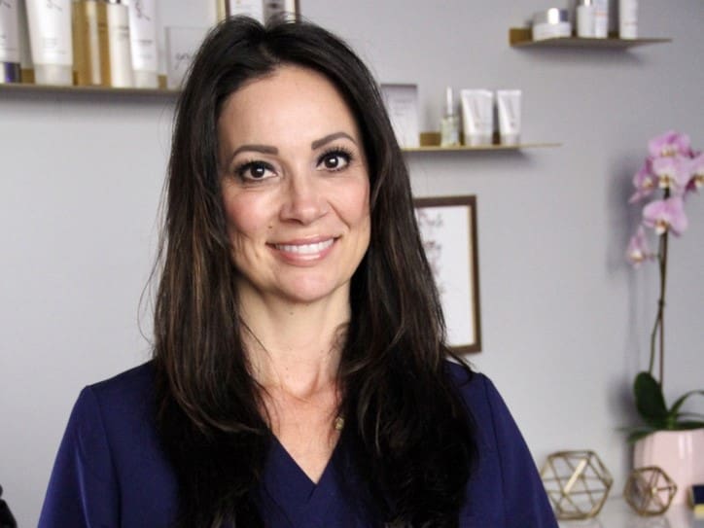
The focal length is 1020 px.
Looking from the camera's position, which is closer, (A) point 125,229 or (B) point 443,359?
(B) point 443,359

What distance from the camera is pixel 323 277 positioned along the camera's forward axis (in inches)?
46.9

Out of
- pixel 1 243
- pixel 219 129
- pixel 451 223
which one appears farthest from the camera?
pixel 451 223

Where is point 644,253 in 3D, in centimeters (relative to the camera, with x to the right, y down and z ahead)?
(75, -3, 260)

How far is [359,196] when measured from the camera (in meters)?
1.21

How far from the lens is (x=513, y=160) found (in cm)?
255

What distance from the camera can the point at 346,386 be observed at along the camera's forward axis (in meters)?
1.28

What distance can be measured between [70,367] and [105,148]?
1.46 feet

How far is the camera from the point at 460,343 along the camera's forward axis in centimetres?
248

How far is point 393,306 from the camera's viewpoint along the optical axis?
1.31m

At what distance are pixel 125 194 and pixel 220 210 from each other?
960 millimetres

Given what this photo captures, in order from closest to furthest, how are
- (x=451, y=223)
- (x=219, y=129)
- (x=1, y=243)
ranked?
(x=219, y=129), (x=1, y=243), (x=451, y=223)

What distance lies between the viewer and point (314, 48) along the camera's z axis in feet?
3.98

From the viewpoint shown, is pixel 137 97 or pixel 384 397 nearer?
pixel 384 397

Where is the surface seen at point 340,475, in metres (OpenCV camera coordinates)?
(-0.01, 0.25, 1.19)

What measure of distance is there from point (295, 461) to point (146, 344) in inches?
39.8

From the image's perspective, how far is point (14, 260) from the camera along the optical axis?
1.97 meters

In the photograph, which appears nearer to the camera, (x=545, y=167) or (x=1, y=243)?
(x=1, y=243)

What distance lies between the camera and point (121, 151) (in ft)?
6.80

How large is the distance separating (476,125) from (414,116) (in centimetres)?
15

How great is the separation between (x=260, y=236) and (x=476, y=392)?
349mm

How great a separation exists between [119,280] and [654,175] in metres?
1.34

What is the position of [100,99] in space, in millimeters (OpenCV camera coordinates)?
(-506, -331, 2047)
